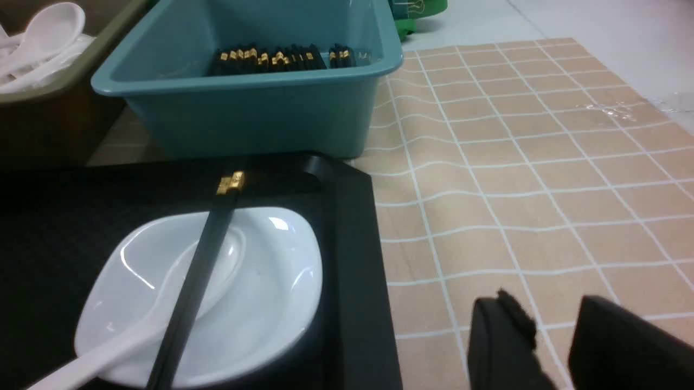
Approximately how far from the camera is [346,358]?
0.761 feet

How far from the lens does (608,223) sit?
0.341 m

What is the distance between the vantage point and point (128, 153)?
0.439m

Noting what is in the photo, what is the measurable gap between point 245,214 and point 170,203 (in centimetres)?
9.6

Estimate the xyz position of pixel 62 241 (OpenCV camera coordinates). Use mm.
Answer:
(-207, 27, 347)

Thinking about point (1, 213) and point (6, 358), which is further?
point (1, 213)

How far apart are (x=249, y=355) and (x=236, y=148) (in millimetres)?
202

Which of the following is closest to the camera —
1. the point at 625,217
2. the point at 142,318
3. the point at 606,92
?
the point at 142,318

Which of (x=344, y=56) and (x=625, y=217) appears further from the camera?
(x=344, y=56)

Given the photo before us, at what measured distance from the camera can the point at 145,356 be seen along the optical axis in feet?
0.792

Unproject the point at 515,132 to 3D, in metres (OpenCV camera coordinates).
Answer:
(0.141, -0.063, 0.439)

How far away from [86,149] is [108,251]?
0.127 meters

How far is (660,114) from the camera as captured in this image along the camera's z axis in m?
0.455

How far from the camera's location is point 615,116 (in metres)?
0.455

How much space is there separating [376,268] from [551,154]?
21.6cm

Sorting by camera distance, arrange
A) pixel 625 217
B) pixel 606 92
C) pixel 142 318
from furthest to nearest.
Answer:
pixel 606 92 → pixel 625 217 → pixel 142 318

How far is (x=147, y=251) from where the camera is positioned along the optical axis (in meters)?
0.299

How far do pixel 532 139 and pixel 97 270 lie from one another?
0.354 meters

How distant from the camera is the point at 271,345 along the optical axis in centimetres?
25.2

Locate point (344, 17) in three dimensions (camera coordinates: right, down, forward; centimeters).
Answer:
(-1.5, -22.5, 59.4)

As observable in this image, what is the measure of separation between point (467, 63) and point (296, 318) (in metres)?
0.408

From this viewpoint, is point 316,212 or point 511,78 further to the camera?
point 511,78

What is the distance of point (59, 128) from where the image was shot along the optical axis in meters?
0.378
